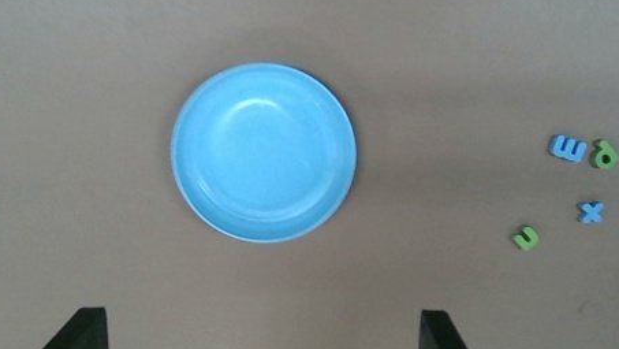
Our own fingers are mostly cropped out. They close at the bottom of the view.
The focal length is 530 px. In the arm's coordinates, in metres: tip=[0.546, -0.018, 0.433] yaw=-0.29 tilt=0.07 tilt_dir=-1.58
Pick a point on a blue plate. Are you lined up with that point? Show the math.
Blue plate: pixel (263, 144)
Going straight down, the gripper lands at: (280, 136)
Error right in the image ~ -0.020 m
Error up in the image ~ -0.008 m
Image right, in the arm's axes = (cos(yaw), sin(yaw)) = (cos(-0.29), sin(-0.29)) = (0.958, -0.286)
Image up, in the arm's axes = (-sin(yaw), cos(yaw)) = (0.286, 0.958)
Move = error right * image right + error up * image up = -0.020 * (0.958, -0.286) + (-0.008) * (0.286, 0.958) = (-0.021, -0.002) m
Goal = tip + move = (0.546, -0.018) + (-0.021, -0.002) = (0.525, -0.020) m
Length of the move = sqrt((-0.021)**2 + (-0.002)**2) = 0.021 m
Lined up (within 0.02 m)? 0.021 >= 0.02, so no
